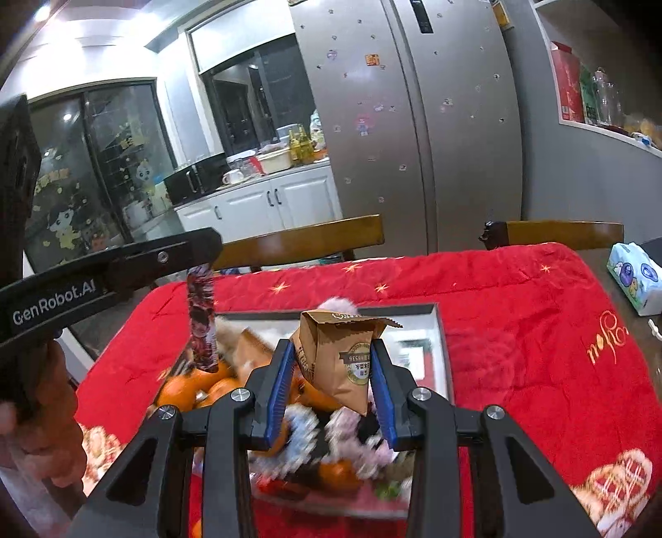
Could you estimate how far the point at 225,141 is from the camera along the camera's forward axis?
5.849ft

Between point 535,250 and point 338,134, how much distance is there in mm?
877

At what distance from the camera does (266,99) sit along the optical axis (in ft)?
5.03

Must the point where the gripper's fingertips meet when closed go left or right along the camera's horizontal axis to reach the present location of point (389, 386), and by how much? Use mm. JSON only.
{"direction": "right", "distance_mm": 20}

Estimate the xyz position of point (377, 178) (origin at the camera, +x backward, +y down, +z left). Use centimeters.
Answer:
(-101.7, -44.0, -20.2)

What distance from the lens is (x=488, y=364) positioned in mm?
215

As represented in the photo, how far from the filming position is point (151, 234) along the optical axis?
1.63 m

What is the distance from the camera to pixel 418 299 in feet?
1.07

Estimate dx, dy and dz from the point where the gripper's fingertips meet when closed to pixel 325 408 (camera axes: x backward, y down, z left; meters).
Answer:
(-0.047, 0.059, 0.005)

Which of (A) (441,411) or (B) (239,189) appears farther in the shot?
(B) (239,189)

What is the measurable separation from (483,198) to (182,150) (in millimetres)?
2269

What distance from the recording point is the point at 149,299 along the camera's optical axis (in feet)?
1.67

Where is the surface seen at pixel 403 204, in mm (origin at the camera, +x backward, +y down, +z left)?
(-1062, -342, -325)

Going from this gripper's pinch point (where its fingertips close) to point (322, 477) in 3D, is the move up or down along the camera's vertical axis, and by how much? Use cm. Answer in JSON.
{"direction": "down", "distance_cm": 10.7}

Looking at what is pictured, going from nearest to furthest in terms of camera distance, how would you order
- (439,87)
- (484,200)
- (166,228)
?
1. (439,87)
2. (484,200)
3. (166,228)

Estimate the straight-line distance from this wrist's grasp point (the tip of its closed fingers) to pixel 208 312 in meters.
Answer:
0.07

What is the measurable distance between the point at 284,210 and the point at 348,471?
1.59m

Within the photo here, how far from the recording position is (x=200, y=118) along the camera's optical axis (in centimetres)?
157.3

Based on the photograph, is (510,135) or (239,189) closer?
(510,135)

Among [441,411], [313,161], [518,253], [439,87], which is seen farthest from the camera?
[313,161]

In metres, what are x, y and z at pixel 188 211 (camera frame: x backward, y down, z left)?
(-1.677, -0.531, 1.079)

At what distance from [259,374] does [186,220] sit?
6.664 feet

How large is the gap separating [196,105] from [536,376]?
94.67 inches

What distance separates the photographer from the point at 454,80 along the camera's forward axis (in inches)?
26.92

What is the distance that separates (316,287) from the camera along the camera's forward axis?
39.7 cm

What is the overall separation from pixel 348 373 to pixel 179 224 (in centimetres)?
229.7

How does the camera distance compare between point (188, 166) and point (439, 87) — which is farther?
point (188, 166)
